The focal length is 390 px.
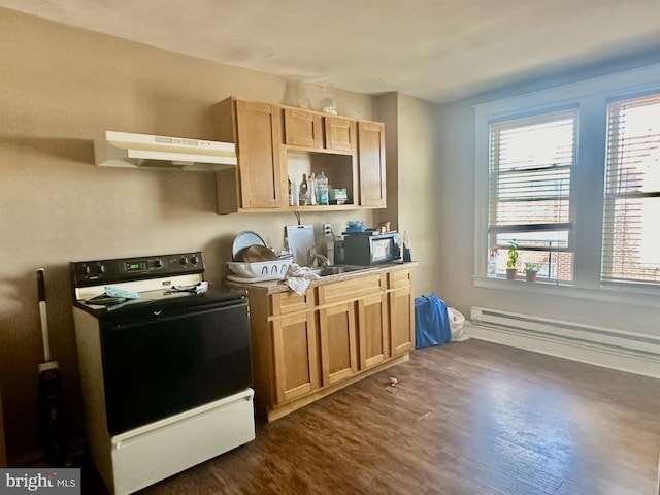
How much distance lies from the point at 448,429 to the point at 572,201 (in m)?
2.36

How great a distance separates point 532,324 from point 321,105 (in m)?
2.84

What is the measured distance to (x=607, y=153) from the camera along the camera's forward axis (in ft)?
10.7

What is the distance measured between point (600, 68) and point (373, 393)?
3232 mm

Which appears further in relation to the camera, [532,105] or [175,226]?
[532,105]

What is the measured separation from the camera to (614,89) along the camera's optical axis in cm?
318

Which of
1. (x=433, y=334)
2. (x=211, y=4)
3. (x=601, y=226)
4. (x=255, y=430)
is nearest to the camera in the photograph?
(x=211, y=4)

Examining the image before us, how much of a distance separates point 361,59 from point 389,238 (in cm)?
145

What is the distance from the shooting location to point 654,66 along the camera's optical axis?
2.98 meters

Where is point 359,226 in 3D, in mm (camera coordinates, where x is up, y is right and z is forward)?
(188, 262, 3490)

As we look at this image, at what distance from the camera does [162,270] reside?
2.51m

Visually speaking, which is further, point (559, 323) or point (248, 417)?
point (559, 323)

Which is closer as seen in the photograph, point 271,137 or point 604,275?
point 271,137

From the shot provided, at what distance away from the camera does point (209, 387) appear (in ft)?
7.07

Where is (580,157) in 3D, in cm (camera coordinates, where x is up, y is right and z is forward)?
(78, 218, 341)

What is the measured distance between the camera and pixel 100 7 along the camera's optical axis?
2051mm

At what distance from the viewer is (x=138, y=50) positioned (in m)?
2.49

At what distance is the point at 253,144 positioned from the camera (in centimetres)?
273

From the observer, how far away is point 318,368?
2.79 meters

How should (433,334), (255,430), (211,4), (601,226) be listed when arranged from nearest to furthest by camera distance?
(211,4) → (255,430) → (601,226) → (433,334)

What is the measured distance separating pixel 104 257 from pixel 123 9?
4.56ft

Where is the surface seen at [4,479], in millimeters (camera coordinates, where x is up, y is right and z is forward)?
(-1085, -1524, 1836)

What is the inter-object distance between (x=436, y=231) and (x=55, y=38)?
367 centimetres
